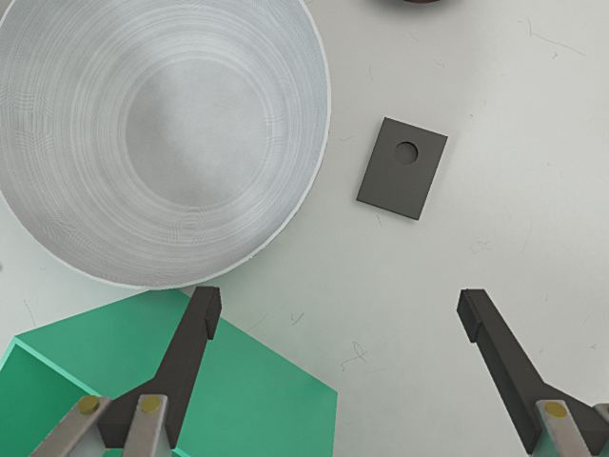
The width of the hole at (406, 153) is 1.6 centimetres.
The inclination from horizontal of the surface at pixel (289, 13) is 71 degrees.
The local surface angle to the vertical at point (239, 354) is 0 degrees.
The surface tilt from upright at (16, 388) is 0 degrees.
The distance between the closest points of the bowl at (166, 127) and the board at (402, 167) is 4.6 centimetres.
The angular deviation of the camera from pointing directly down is 6 degrees.
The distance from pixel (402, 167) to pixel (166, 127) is 17.4 centimetres.
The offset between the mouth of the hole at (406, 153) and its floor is 0.6 centimetres.
